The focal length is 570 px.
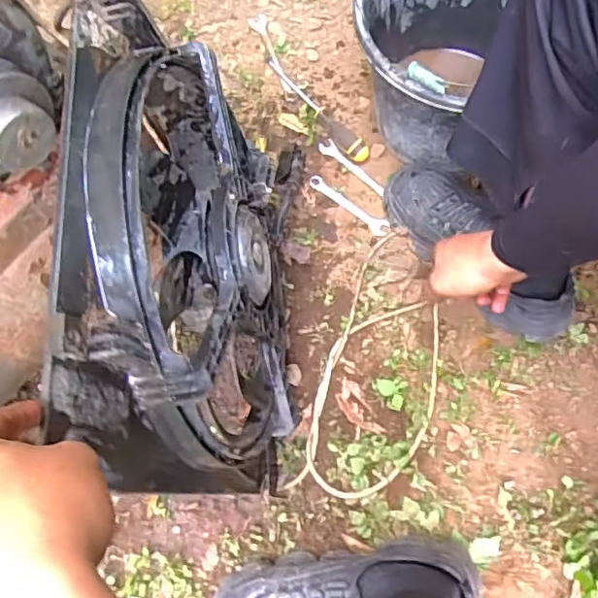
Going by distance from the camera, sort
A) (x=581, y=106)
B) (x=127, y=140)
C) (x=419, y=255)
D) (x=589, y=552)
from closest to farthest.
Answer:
1. (x=127, y=140)
2. (x=581, y=106)
3. (x=589, y=552)
4. (x=419, y=255)

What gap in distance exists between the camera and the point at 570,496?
68.2 cm

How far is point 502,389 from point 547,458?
9.7 centimetres

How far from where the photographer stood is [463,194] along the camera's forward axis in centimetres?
76.3

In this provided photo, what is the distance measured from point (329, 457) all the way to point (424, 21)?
24.48 inches

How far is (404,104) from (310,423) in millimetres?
419

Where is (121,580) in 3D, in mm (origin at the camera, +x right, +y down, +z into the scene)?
(-210, 333, 671)

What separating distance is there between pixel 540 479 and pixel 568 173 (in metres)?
0.42

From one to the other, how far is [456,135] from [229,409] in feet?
1.44

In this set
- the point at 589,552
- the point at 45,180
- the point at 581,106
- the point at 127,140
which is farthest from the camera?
the point at 589,552

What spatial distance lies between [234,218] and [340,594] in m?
0.40

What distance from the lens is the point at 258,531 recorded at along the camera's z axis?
68.8cm

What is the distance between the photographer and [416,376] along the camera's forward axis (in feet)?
2.42

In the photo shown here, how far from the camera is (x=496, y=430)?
2.347 feet

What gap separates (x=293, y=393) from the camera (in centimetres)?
73.9

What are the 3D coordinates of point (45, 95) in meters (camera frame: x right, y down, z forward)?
(-0.179, -0.143, 0.399)

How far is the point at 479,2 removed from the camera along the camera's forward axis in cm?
79.1

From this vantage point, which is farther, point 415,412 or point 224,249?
point 415,412

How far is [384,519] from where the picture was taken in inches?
27.22

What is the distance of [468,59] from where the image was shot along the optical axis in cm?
86.4

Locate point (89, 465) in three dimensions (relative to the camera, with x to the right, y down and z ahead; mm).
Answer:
(-87, 70, 237)

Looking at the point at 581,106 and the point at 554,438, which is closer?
the point at 581,106

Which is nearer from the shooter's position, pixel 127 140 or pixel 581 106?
pixel 127 140
